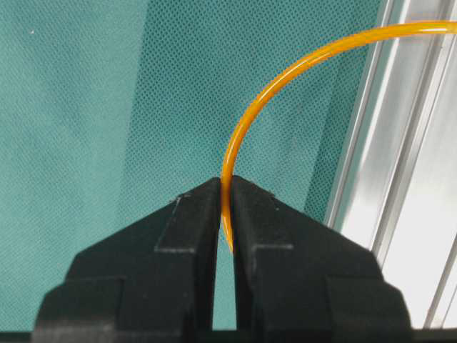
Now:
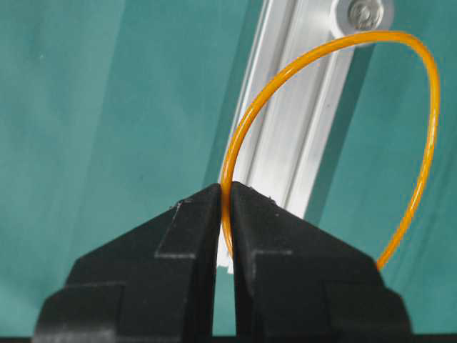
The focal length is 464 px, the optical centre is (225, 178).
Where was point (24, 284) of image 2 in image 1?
out of view
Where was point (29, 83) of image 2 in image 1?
[27, 80]
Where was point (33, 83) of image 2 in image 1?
[32, 81]
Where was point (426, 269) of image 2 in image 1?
out of view
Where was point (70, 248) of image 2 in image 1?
hidden
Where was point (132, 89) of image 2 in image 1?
[185, 82]
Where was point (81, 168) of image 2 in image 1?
[113, 207]
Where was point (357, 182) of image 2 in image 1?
out of view
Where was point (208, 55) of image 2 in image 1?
[309, 17]
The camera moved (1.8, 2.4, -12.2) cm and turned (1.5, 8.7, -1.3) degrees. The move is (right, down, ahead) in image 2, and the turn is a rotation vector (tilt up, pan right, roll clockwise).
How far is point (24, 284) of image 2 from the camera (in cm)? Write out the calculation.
In image 1: out of view, so can't triangulate
Depth ≈ 34.7 cm
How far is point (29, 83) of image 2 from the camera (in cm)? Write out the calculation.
In image 1: (27, 80)
Lens distortion: small
Without the rotation = (27, 80) rotated by (-1.5, -8.7, 1.3) degrees = (-59, 80)
Parallax in x = -59 - 29 = -88 px
Pixels from centre = -59 - 225 = -284 px
Depth = (focal length · move right - pixels from centre · move ahead) / parallax = (464 · 1.8 - (-284) · (-12.2)) / (-88) = (835.2 - 3464.8) / (-88) = -2629.6 / (-88) = 29.9 cm
